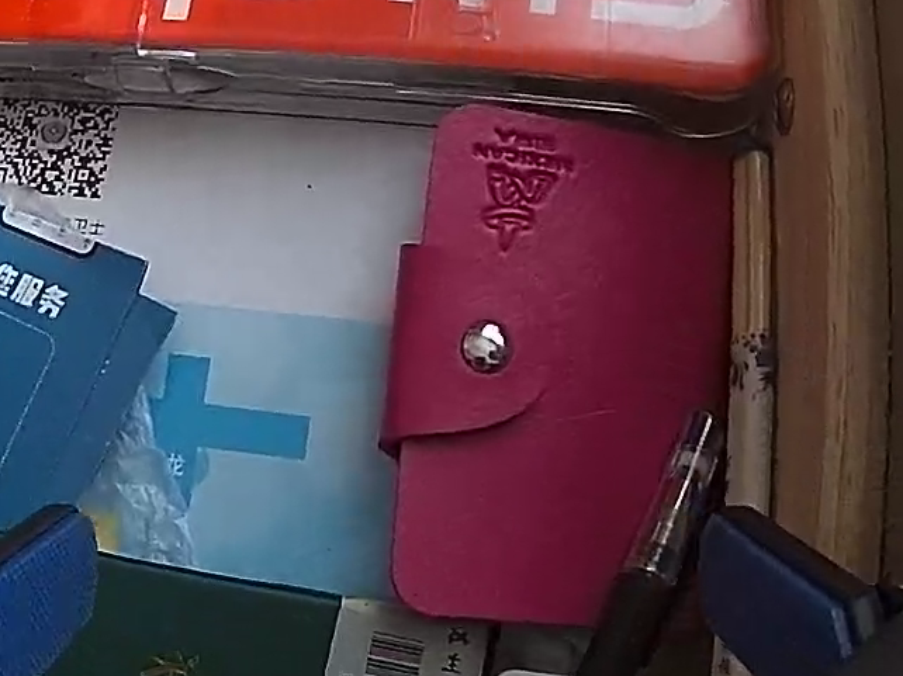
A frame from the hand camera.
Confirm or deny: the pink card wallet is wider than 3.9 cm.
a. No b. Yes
b.

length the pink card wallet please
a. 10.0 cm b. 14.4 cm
a.

